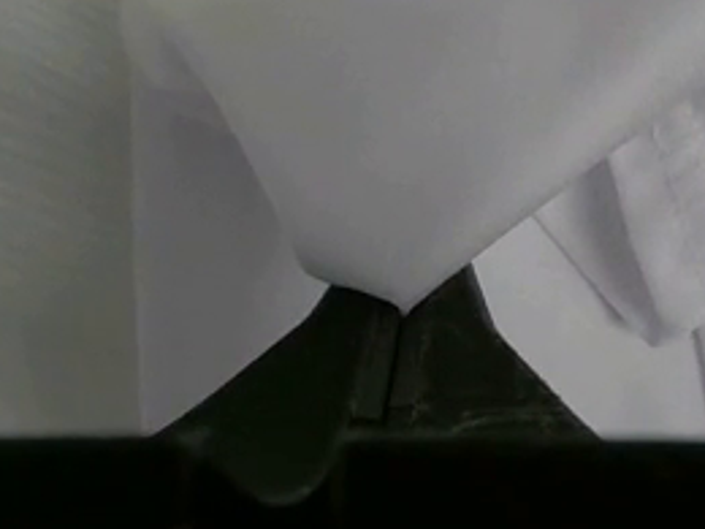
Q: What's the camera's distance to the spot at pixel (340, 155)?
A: around 7.2 inches
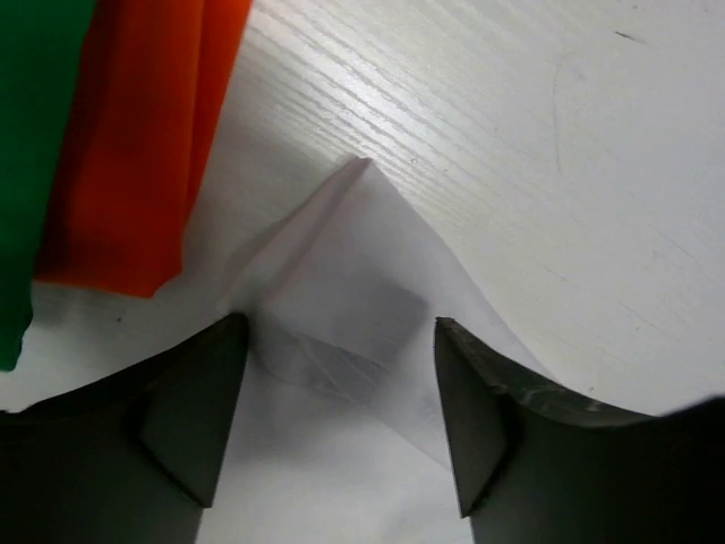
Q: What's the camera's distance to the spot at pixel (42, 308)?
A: around 5.4 inches
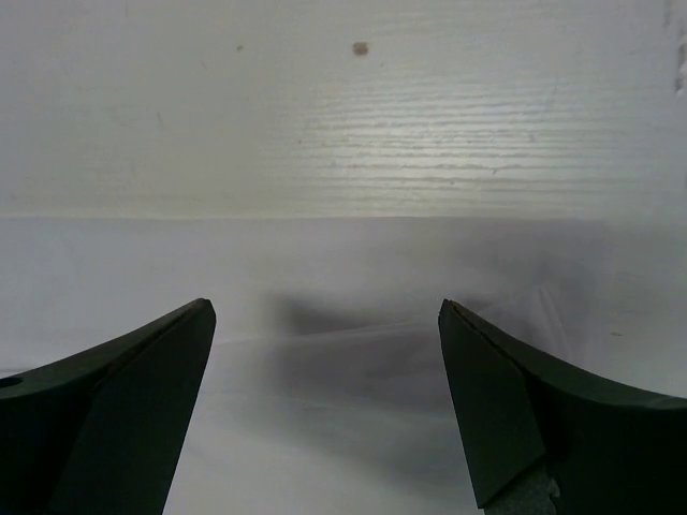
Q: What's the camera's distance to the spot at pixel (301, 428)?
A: around 7.9 inches
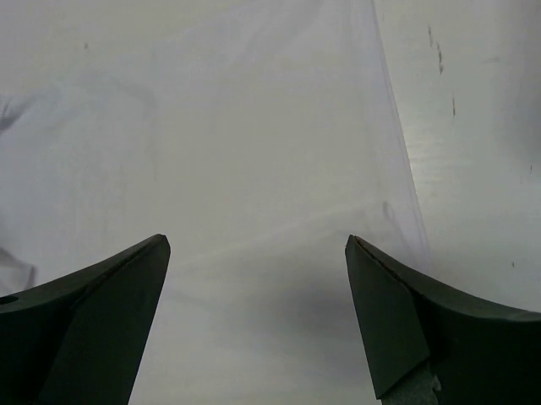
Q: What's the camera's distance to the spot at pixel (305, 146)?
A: around 10.1 inches
